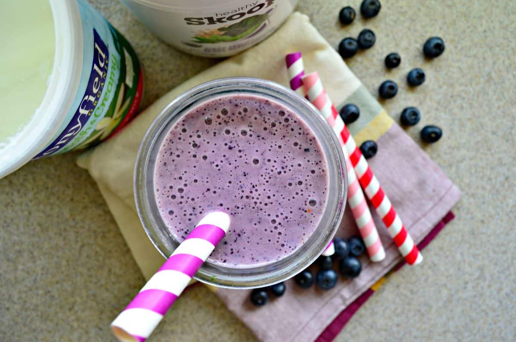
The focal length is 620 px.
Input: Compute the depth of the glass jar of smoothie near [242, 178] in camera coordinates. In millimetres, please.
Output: 246 mm.
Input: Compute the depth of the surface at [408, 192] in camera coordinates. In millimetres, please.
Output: 295 mm.
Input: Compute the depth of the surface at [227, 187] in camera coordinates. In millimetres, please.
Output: 246 mm.
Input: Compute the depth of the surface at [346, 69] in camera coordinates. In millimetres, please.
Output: 288 mm.
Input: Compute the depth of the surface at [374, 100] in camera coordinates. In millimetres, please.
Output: 290 mm.
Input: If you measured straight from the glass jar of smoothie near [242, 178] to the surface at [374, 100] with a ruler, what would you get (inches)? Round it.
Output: 3 in.
